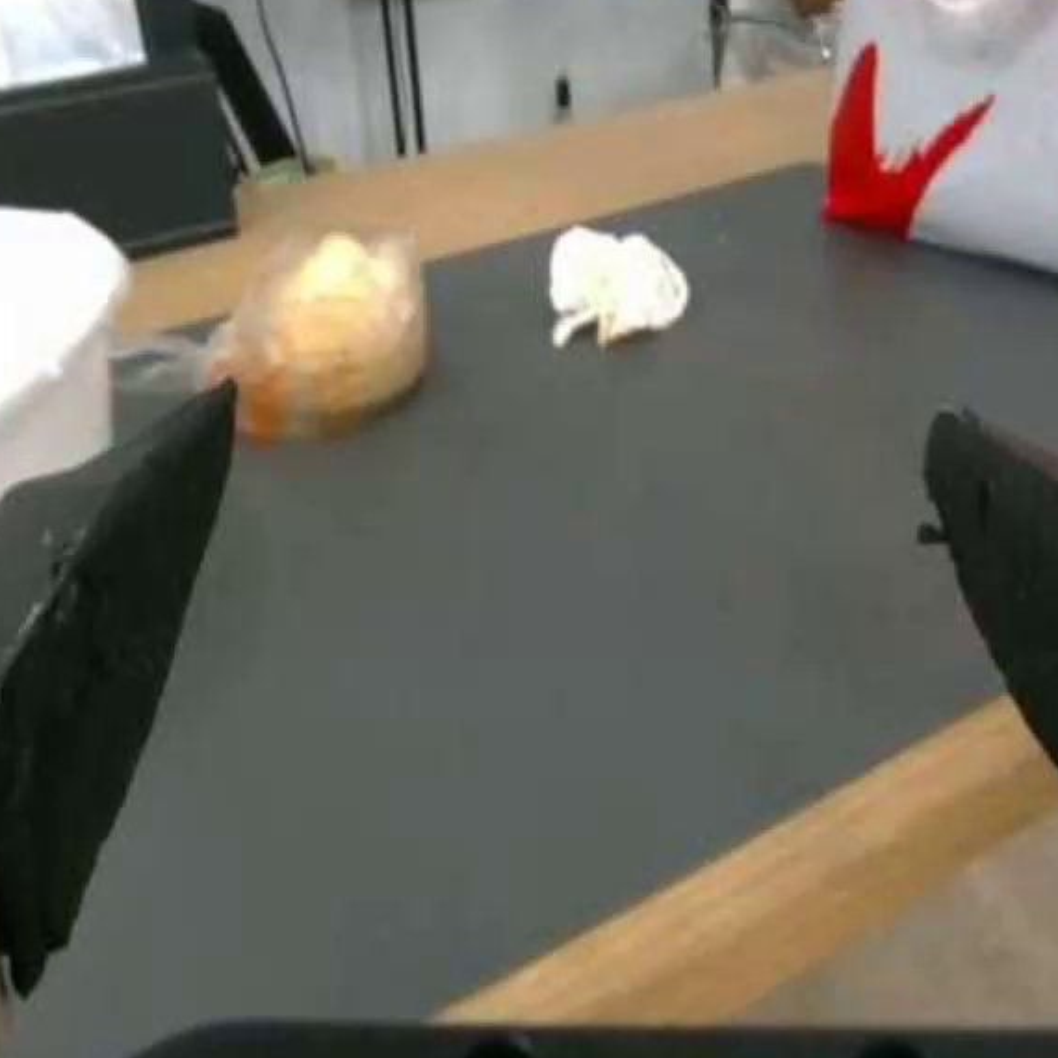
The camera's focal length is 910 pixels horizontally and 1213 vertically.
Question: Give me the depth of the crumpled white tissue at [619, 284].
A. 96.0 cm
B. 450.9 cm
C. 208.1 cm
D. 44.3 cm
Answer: D

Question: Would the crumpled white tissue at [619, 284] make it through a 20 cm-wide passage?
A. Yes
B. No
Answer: A

